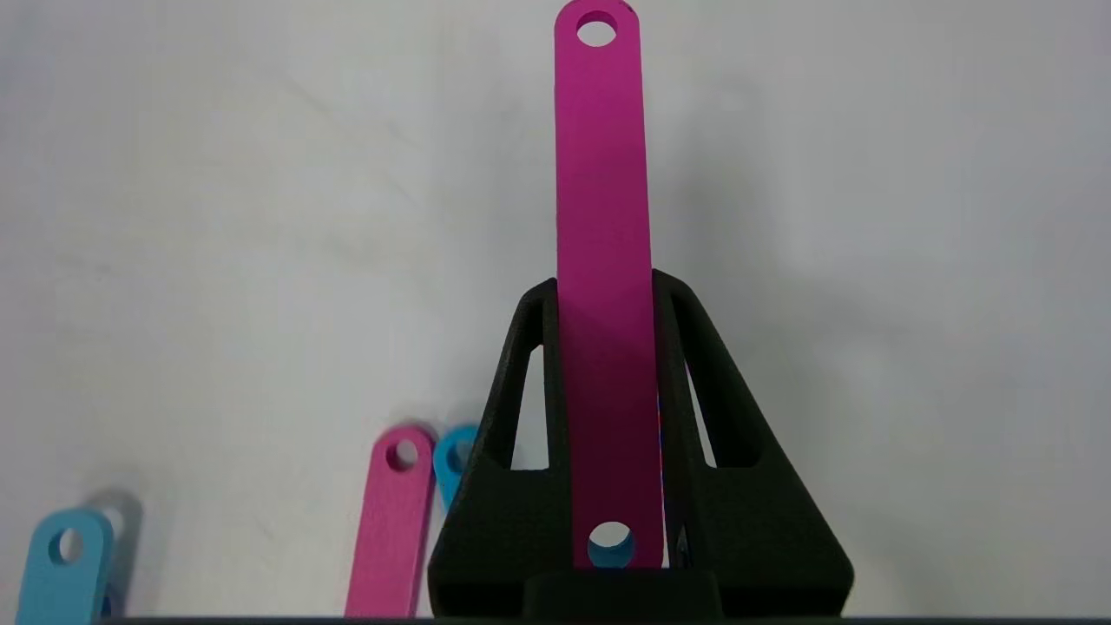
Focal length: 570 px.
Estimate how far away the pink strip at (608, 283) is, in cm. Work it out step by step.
Real size ≈ 2.0 cm
Endpoints: (557, 286), (652, 281)
Size in the image = √((652 - 557)² + (286 - 281)²) = 95 px
Depth = focal length · real size / size in the image = 570 · 2.0 / 95 = 12.0 cm
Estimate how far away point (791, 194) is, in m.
0.18
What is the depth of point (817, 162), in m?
0.18
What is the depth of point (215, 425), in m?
0.17
